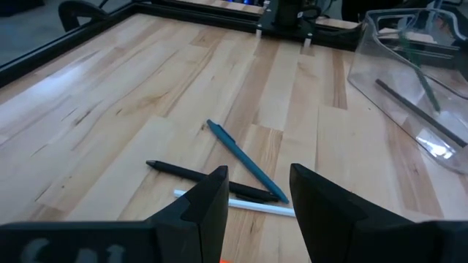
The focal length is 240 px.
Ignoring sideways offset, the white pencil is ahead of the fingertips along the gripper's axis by 10 cm.
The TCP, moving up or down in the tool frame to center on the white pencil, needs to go 9 cm down.
